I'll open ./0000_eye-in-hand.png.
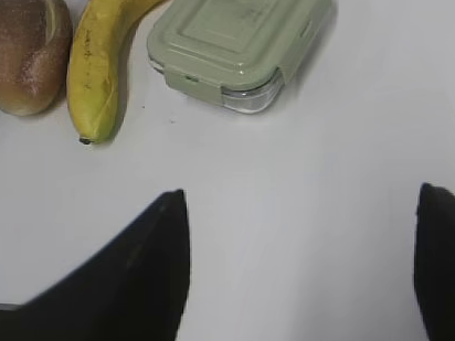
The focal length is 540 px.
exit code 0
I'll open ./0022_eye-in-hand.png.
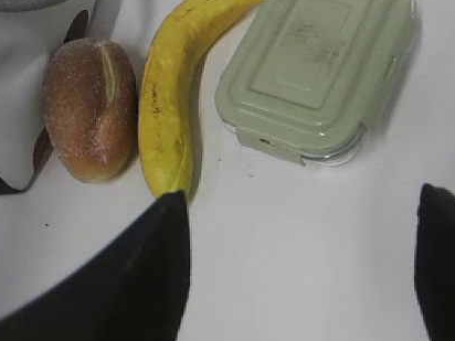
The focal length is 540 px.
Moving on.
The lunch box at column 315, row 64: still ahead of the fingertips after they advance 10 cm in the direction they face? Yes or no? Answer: yes
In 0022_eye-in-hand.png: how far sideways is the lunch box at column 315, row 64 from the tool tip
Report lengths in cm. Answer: right 1.3 cm
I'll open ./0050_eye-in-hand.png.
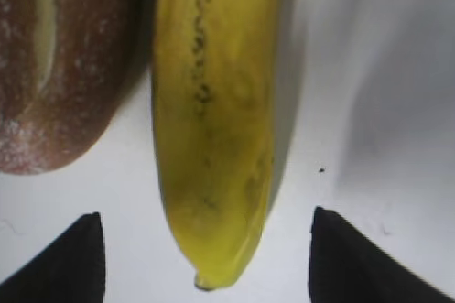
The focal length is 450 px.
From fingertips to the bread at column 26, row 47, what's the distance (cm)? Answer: 6.6 cm
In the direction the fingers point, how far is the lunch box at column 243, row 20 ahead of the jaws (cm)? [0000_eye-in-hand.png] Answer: 29.2 cm
